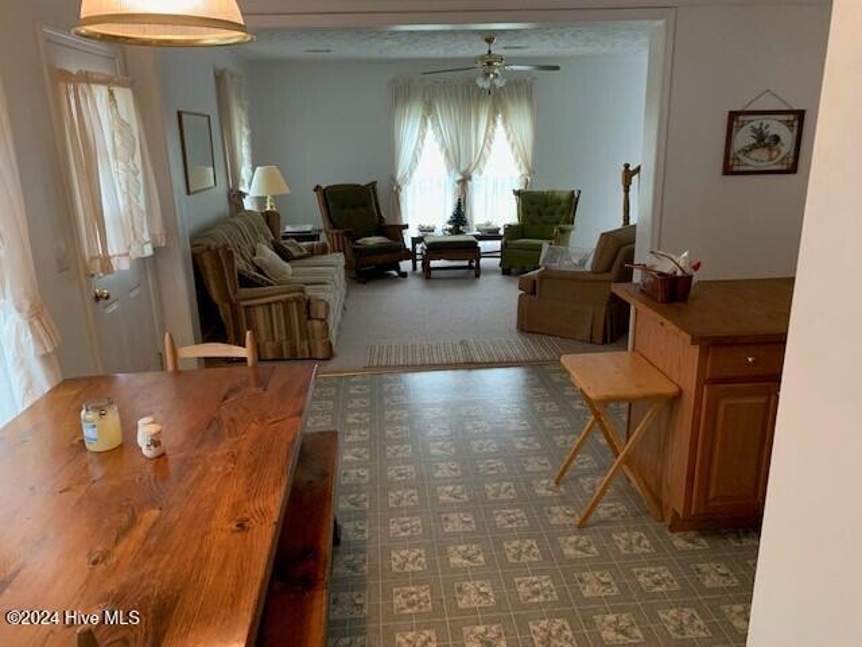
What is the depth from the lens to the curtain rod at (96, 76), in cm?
297.9
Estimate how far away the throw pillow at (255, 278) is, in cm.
479.3
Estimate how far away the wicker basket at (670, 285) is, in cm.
266.4
